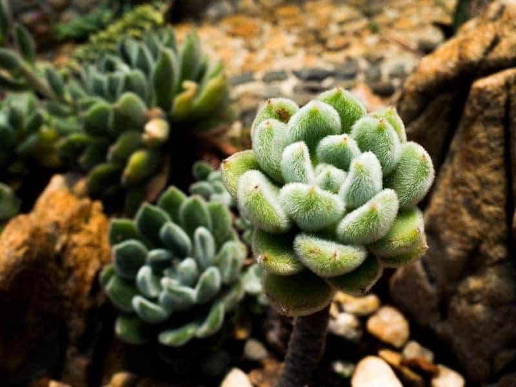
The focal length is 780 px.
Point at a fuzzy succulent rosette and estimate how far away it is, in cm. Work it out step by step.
Location: (329, 198)
Edges: (318, 310), (339, 89)
Span in the image = √((339 − 318)² + (310 − 89)²) = 222 px
Actual span ≈ 8.4 cm
Depth = focal length × actual span ÷ span in the image = 780 × 8.4 ÷ 222 = 29.5 cm
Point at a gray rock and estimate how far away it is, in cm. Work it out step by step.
Location: (313, 74)
Edges: (294, 74), (334, 73)
Span in the image = √((334 − 294)² + (74 − 73)²) = 40 px
Actual span ≈ 3.2 cm
Depth = focal length × actual span ÷ span in the image = 780 × 3.2 ÷ 40 = 62.4 cm
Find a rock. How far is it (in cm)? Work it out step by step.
Location: (389, 326)
Edges: (373, 315), (407, 338)
Span in the image = √((407 − 373)² + (338 − 315)²) = 41 px
Actual span ≈ 2.3 cm
Depth = focal length × actual span ÷ span in the image = 780 × 2.3 ÷ 41 = 43.8 cm
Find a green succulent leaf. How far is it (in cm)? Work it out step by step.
Location: (327, 255)
Edges: (294, 248), (362, 262)
Span in the image = √((362 − 294)² + (262 − 248)²) = 69 px
Actual span ≈ 2.5 cm
Depth = focal length × actual span ÷ span in the image = 780 × 2.5 ÷ 69 = 28.3 cm
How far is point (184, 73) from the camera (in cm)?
52.6
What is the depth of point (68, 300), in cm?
44.3
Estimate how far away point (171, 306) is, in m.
0.399
